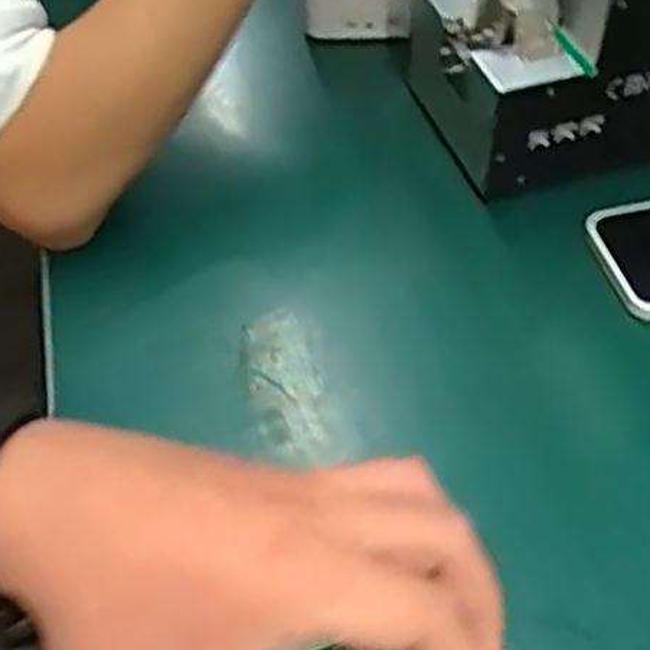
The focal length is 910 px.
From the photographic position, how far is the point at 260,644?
278 mm

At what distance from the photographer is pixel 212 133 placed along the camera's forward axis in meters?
0.568

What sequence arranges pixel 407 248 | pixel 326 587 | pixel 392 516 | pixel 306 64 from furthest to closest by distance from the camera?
pixel 306 64
pixel 407 248
pixel 392 516
pixel 326 587

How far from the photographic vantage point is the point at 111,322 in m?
0.590

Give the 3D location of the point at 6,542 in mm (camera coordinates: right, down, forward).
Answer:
(-101, 69, 289)

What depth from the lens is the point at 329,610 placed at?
0.912 ft

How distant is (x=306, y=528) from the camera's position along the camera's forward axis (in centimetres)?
29.3

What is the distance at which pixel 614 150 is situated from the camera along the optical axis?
0.530 m

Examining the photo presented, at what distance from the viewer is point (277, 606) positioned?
276 millimetres

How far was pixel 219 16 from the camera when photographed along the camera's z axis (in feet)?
1.557

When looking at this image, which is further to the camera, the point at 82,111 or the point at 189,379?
the point at 189,379

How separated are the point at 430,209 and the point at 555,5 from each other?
0.449ft

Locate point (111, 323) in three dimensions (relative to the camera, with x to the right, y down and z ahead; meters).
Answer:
(-0.139, -0.001, 0.590)

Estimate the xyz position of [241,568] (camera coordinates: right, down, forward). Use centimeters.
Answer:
(-2.6, 7.4, 27.8)

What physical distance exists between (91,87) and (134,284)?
0.163 metres

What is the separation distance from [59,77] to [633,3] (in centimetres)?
29.0

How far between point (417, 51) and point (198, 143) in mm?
151

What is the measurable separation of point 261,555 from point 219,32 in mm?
306

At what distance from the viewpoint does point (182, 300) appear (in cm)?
58.5

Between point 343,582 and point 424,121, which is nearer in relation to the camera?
point 343,582

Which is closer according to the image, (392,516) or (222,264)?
(392,516)

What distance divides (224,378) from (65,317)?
110 mm

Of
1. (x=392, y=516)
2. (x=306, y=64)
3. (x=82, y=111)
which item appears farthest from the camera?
(x=306, y=64)
